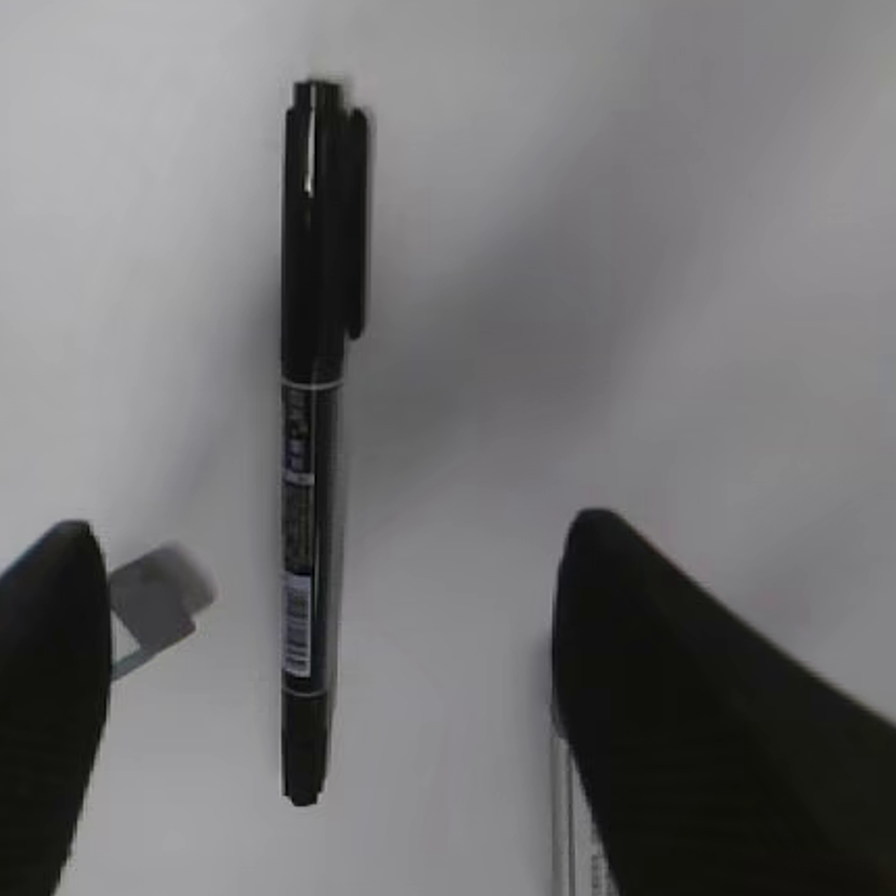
Tell me the up/down offset of the black pen seen at (324,296) relative to the end effector's line of sight in the wrist image. Answer in m. Leave out the unit. Count up as positive.
0.017
Which way, and how far, should the hand shift sideways to be centered on the black pen seen at (324,296) in m? Leave out the unit. Count right as positive.
-0.001
how much further forward from the fingertips to the black pen seen at (324,296)
Answer in m. Leave out the unit.
0.059
